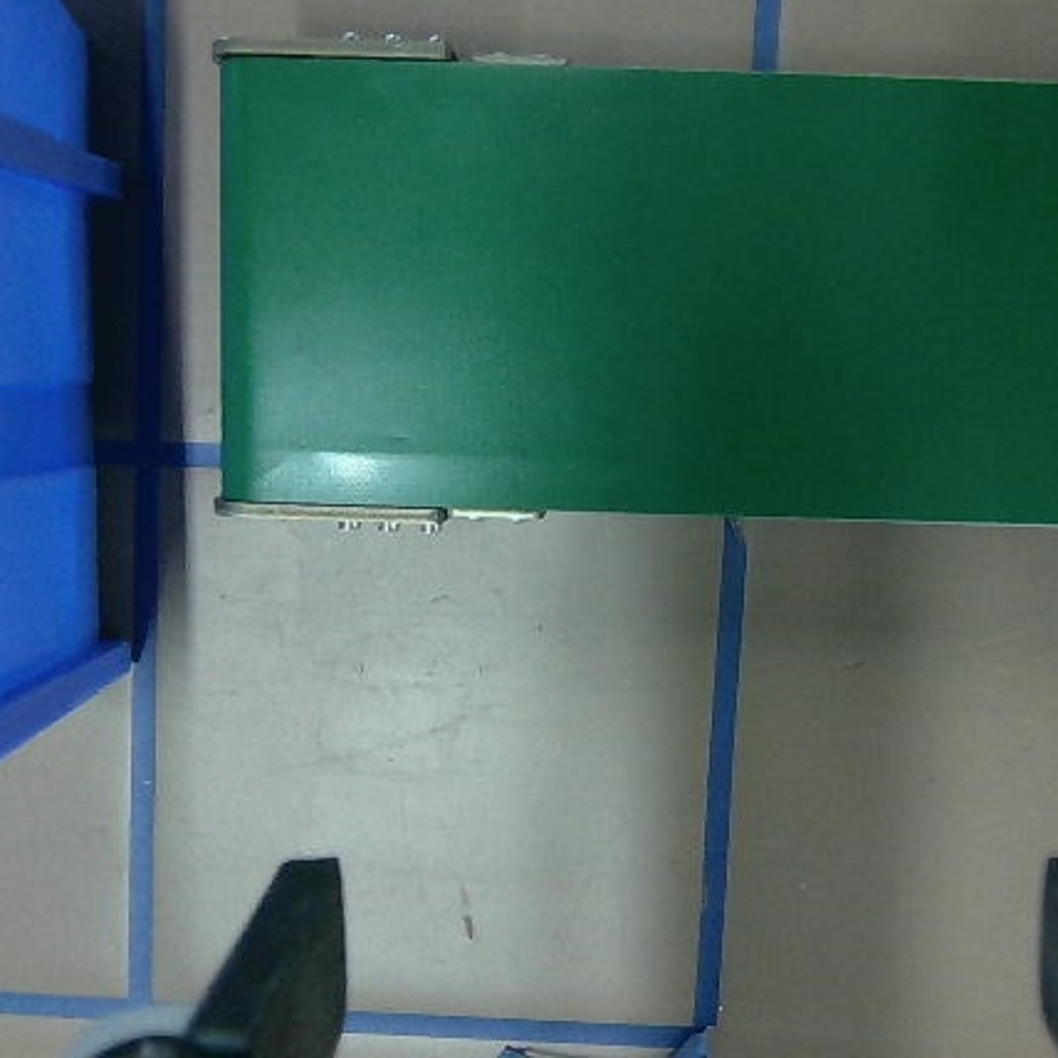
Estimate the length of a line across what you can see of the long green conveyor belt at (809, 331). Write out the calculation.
Physical size ~ 14.8 cm
Opposite edges: (804, 514), (816, 77)
Size in the image = sqrt((816 - 804)**2 + (514 - 77)**2) = 437 px
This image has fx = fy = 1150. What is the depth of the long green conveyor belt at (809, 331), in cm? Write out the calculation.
Distance from the camera = focal length * physical size / size in the image = 1150 * 14.8 / 437 = 38.9 cm
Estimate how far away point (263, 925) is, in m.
0.126
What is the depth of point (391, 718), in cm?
47.4
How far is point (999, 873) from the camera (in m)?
0.480
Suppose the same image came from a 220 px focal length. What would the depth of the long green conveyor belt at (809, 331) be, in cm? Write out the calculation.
Distance from the camera = focal length * physical size / size in the image = 220 * 14.8 / 437 = 7.5 cm
